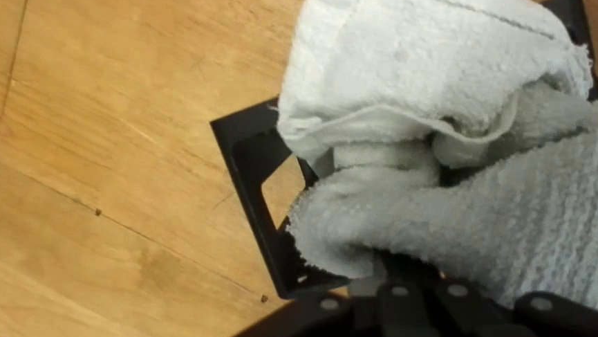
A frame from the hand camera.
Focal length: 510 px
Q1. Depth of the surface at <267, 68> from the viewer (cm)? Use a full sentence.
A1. Measured from the camera, the surface at <267, 68> is 31.9 cm away.

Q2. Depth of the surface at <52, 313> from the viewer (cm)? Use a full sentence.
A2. In this image, the depth of the surface at <52, 313> is roughly 39.3 cm.

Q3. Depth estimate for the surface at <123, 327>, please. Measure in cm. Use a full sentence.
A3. The distance from the camera to the surface at <123, 327> is 38.4 cm.

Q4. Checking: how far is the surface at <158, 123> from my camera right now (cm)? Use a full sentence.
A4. In camera coordinates, the surface at <158, 123> has a depth of 34.1 cm.

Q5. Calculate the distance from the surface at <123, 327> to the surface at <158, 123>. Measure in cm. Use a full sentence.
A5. The real-world distance between the surface at <123, 327> and the surface at <158, 123> is approximately 16.3 cm.

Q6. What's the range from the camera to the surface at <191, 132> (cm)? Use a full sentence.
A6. The range from the camera to the surface at <191, 132> is 33.8 cm.

